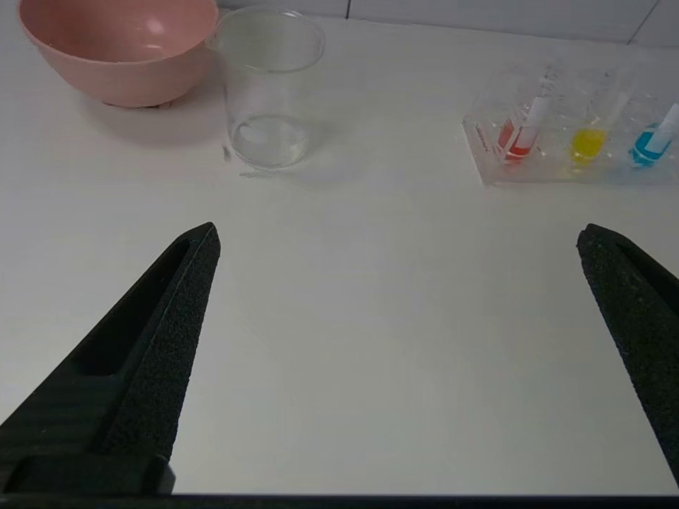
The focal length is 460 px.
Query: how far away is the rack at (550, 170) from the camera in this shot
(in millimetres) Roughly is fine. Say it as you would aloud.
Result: Four hundred thirty-seven millimetres.
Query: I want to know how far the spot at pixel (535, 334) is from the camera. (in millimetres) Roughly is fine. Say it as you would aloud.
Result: Three hundred forty-seven millimetres.
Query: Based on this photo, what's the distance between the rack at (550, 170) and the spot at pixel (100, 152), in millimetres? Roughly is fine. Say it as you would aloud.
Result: Four hundred ten millimetres.
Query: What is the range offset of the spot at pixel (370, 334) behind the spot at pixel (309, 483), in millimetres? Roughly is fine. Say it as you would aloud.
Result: Fifty-four millimetres.
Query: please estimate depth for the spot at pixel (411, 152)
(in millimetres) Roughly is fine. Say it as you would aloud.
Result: Four hundred twenty-eight millimetres.
